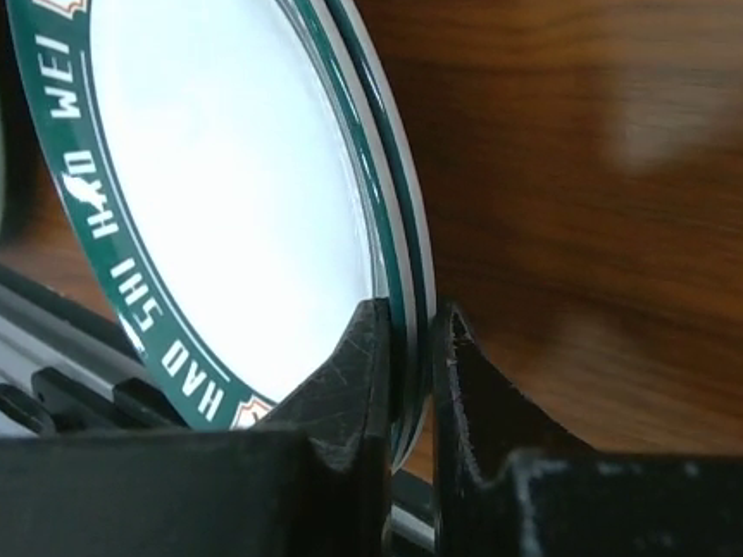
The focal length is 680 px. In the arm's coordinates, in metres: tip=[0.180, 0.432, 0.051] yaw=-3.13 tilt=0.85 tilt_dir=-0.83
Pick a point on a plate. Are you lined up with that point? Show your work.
Plate: at (211, 143)
Going straight down, the gripper lands at: (504, 272)
Offset right in the picture ~ -0.072 m
Offset up in the picture ~ 0.032 m
Picture right, in the arm's axes = (cos(yaw), sin(yaw)) = (cos(-3.13), sin(-3.13)) = (-1.000, -0.012)
Picture up, in the arm's axes = (-sin(yaw), cos(yaw)) = (0.012, -1.000)
Move = offset right * picture right + offset up * picture up = -0.072 * (-1.000, -0.012) + 0.032 * (0.012, -1.000) = (0.072, -0.031) m
Goal = tip + move = (0.180, 0.432) + (0.072, -0.031) = (0.252, 0.401) m
Distance to move = sqrt(0.072**2 + (-0.031)**2) = 0.078 m
Lined up (within 0.02 m)? 0.078 >= 0.02, so no
